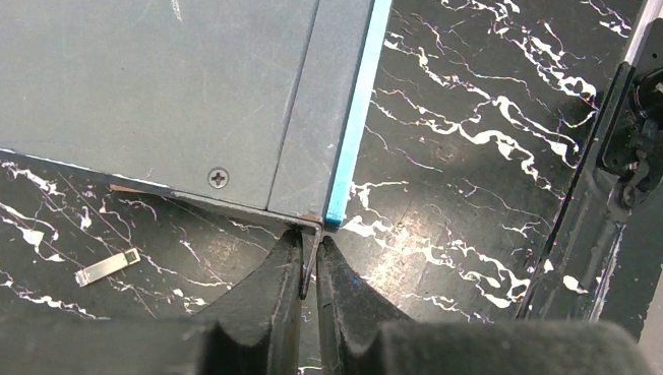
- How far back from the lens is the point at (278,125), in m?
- 0.117 m
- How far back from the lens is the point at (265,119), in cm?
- 11.7 cm
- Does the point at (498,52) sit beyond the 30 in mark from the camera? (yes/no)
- no
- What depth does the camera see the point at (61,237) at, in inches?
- 15.6 in
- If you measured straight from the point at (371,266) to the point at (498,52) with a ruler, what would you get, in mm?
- 276 mm
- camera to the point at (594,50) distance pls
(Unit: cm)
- 50.8 cm
